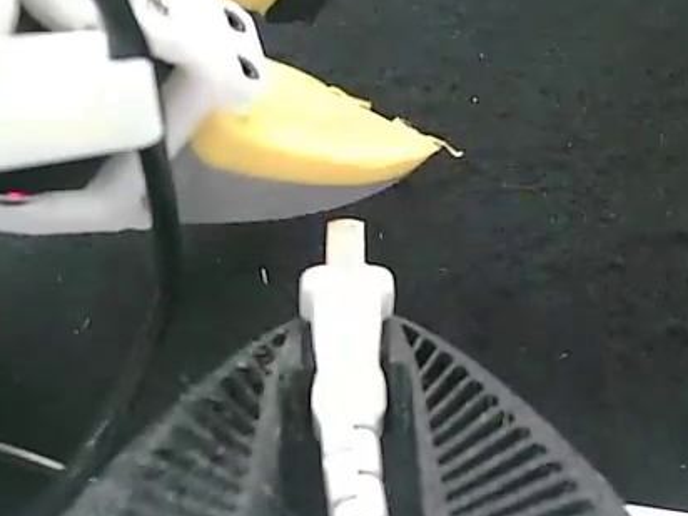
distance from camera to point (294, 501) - 187mm.
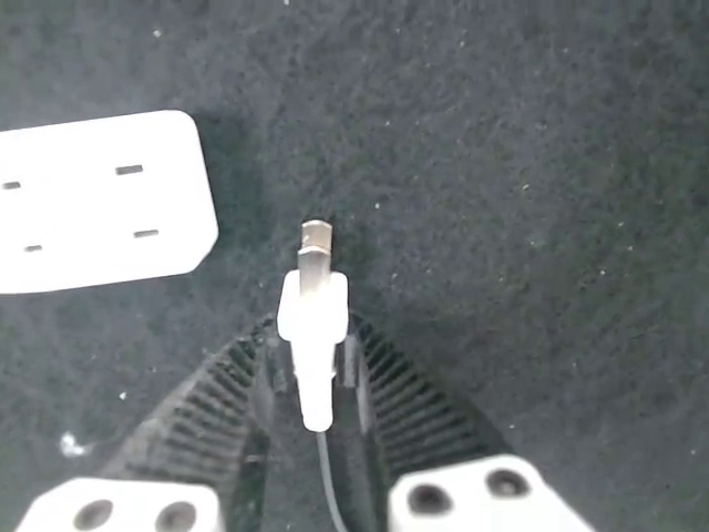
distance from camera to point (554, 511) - 72mm.
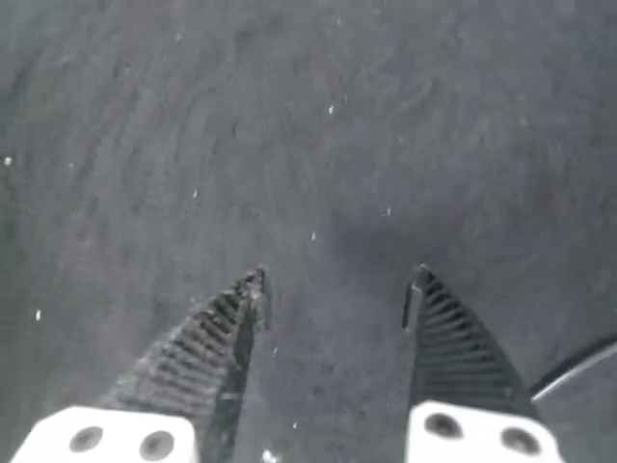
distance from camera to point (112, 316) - 161mm.
